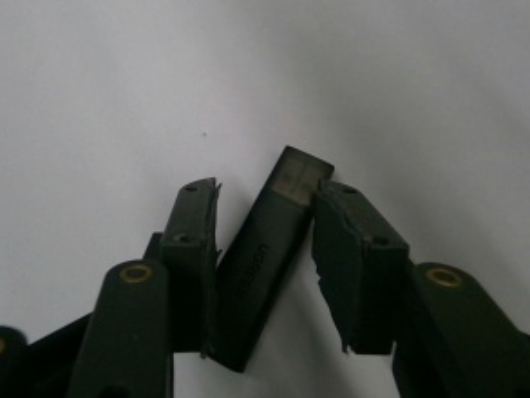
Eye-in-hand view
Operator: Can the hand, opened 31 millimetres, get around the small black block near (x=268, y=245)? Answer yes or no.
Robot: yes
